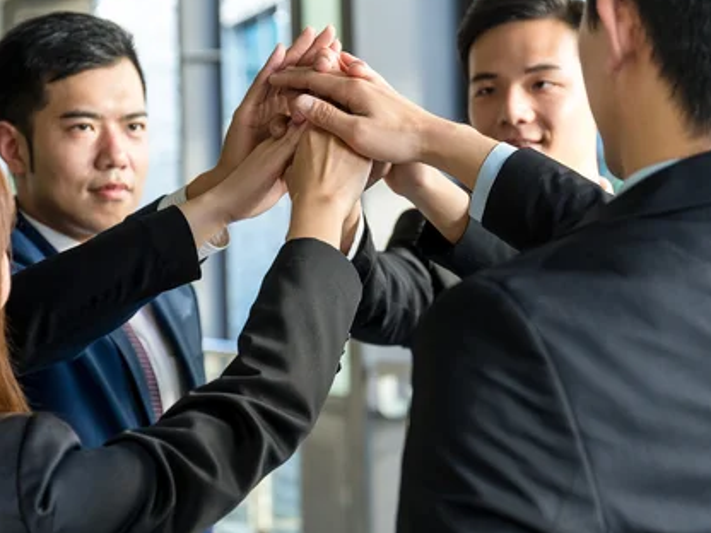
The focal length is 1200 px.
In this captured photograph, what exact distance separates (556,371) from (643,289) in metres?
0.10

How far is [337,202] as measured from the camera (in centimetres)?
143

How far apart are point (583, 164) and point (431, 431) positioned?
3.68 ft

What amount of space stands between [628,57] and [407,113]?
53cm

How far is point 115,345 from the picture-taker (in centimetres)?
187

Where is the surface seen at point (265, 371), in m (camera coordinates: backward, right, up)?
(-1.22, -0.09, -0.11)

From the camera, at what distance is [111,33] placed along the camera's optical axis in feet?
7.12

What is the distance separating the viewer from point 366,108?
1601 millimetres

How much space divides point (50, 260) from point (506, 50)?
0.83 m

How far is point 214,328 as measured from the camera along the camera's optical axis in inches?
308

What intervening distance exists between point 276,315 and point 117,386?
68 cm

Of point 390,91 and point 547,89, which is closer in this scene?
point 390,91

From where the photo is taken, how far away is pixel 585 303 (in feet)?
3.21

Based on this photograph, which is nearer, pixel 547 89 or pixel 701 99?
pixel 701 99

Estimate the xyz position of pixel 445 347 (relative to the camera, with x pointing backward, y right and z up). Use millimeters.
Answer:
(-996, 74, -67)

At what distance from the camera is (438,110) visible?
487 cm

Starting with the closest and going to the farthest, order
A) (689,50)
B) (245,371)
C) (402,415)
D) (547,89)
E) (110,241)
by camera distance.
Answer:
1. (689,50)
2. (245,371)
3. (110,241)
4. (547,89)
5. (402,415)

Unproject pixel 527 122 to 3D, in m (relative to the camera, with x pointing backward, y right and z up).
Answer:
(-1.97, 0.28, 0.24)

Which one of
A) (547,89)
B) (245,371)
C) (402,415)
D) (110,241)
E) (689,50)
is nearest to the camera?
(689,50)

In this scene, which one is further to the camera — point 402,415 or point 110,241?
point 402,415

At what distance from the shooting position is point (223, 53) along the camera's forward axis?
7.92 m

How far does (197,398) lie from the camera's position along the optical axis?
4.01 ft

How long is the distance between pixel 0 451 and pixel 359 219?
80cm
